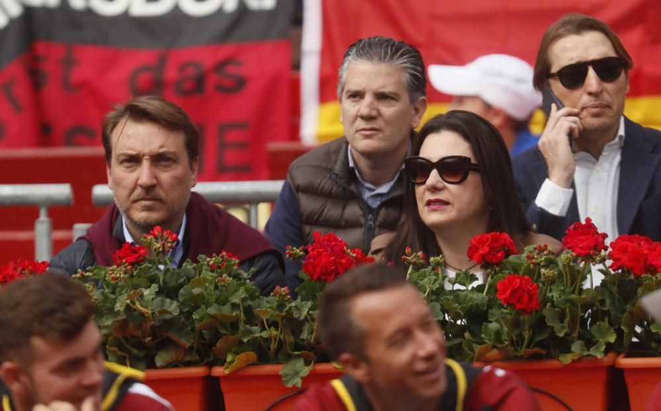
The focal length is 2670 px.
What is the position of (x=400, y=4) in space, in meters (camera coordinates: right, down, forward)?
(0.44, -1.26, 16.78)

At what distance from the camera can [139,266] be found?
8852mm

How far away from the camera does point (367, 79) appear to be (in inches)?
437

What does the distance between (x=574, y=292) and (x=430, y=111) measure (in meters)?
7.93

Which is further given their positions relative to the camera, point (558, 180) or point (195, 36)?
point (195, 36)

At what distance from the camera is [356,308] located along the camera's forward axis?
6.62 meters

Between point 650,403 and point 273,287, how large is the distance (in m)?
3.45

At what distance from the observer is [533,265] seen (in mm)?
8539

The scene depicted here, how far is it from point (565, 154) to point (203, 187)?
2409mm

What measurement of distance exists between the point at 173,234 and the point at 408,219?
1.25 metres

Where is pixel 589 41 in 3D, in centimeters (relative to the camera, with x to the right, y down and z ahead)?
(107, -68, 1099)

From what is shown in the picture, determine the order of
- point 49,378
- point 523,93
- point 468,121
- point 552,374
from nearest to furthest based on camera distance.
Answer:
1. point 49,378
2. point 552,374
3. point 468,121
4. point 523,93

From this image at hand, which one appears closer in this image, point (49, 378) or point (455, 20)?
point (49, 378)

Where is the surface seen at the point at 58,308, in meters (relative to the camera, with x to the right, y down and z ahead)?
(-0.66, 0.25, 6.43)

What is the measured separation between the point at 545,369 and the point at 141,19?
33.0 feet

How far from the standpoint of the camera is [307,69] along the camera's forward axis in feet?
56.4

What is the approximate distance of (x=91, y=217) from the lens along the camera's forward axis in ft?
56.1

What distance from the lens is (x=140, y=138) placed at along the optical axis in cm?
1028

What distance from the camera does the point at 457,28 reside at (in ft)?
54.7

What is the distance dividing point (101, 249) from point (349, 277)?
3.34m

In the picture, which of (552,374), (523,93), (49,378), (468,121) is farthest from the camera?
(523,93)

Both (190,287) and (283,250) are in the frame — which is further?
(283,250)

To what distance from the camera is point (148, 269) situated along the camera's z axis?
29.0 feet
